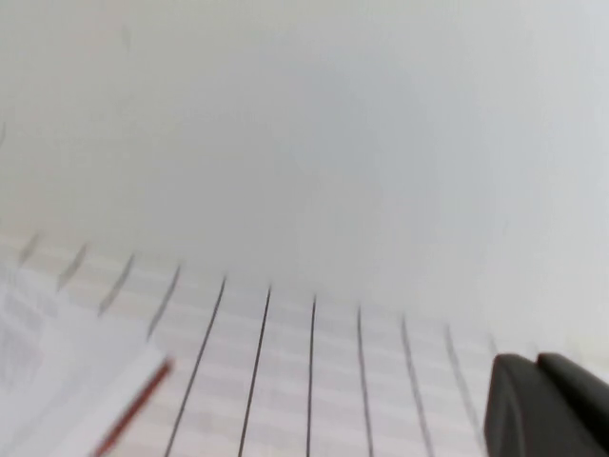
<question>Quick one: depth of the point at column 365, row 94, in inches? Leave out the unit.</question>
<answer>20.7</answer>
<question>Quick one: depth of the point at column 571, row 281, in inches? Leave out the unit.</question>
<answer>24.1</answer>
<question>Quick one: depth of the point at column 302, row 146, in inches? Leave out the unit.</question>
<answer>21.7</answer>
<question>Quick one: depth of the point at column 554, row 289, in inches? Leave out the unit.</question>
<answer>24.3</answer>
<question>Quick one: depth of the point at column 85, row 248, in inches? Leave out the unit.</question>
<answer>23.4</answer>
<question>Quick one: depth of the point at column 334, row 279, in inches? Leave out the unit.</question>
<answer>24.3</answer>
